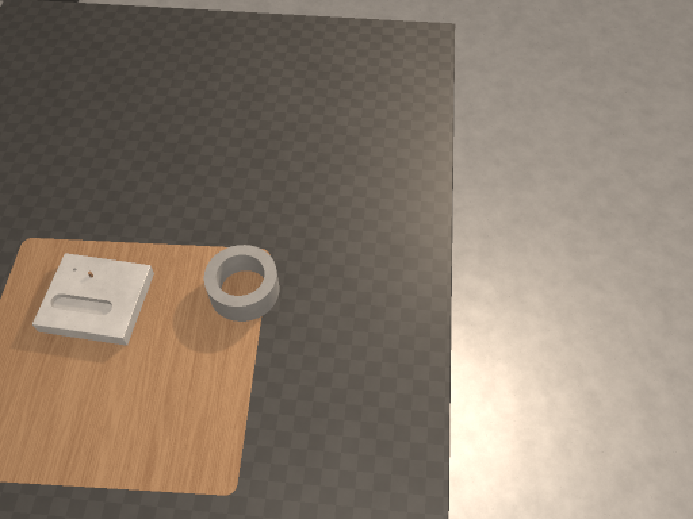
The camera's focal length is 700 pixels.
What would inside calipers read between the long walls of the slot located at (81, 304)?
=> around 1.0 inches
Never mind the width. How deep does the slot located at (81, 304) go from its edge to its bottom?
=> around 0.4 inches
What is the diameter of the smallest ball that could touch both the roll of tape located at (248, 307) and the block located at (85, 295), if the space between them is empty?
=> around 3.9 inches
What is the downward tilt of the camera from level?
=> around 57°
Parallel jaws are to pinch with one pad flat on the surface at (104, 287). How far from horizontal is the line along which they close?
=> around 90°
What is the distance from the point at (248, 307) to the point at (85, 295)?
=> around 10.4 inches
